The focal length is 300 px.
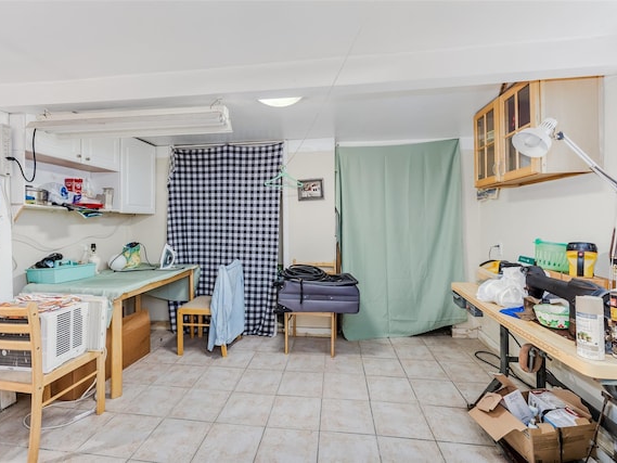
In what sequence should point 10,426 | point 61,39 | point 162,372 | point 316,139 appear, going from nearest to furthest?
point 61,39 → point 10,426 → point 162,372 → point 316,139

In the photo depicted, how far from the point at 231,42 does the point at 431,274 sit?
2.71m

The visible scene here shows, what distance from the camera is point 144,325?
2.67 meters

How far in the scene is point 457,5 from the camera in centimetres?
123

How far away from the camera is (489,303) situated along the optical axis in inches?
69.5

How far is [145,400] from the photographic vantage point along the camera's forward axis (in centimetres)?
198

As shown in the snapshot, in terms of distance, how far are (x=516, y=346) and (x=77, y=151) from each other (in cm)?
388

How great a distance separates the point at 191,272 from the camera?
304 cm

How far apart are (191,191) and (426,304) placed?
9.01ft

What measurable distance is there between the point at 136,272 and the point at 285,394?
1740 mm

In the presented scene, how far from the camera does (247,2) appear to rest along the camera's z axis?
118 centimetres

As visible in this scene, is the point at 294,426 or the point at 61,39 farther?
the point at 294,426

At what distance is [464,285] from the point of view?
2162mm

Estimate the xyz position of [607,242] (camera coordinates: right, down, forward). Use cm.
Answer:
(161, 6, 168)

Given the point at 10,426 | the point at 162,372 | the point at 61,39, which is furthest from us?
the point at 162,372

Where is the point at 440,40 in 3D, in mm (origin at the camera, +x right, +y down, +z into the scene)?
(642, -932, 1476)

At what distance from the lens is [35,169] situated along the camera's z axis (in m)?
1.96

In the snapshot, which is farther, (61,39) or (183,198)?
(183,198)

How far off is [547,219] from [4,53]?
11.2ft

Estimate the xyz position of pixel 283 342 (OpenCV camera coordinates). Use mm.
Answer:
(-258, 1121, 2998)

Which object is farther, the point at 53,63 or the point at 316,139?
the point at 316,139

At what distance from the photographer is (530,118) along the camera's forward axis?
1.77 meters

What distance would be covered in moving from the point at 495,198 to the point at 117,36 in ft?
10.1
